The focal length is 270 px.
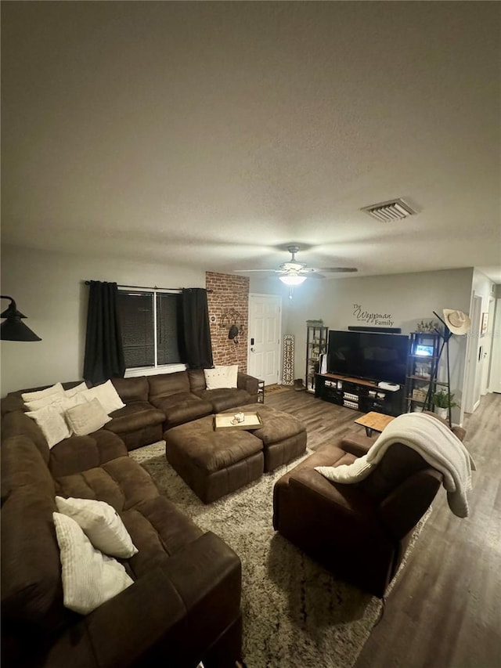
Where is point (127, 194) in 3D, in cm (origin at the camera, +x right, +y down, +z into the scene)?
(-76, -86, 168)

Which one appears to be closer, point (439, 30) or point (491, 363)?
point (439, 30)

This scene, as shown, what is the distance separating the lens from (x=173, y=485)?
8.91 feet

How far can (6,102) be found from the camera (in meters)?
0.92

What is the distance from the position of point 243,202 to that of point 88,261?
3.11 m

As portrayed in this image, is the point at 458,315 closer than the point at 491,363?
Yes

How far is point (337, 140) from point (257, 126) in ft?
1.10

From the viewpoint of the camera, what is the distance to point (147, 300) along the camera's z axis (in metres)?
4.52

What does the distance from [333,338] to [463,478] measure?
3.90 meters

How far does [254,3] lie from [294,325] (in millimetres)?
5994

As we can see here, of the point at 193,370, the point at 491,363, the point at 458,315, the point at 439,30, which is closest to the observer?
the point at 439,30

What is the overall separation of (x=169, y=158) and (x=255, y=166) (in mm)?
408

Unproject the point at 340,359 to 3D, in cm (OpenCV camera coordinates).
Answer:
(176, 51, 532)

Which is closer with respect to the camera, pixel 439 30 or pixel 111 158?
pixel 439 30

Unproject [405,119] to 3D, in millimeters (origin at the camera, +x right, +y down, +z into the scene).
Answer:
(559, -776, 981)

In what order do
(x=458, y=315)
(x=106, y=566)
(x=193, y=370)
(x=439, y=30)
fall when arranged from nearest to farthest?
1. (x=439, y=30)
2. (x=106, y=566)
3. (x=458, y=315)
4. (x=193, y=370)

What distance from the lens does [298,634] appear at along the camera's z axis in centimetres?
152

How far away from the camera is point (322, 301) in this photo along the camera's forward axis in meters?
5.81

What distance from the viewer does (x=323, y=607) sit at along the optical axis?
165 cm

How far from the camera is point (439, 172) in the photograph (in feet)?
4.36

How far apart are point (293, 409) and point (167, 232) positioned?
373cm

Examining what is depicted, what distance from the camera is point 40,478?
1631 mm

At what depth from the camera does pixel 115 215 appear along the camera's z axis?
2059 millimetres
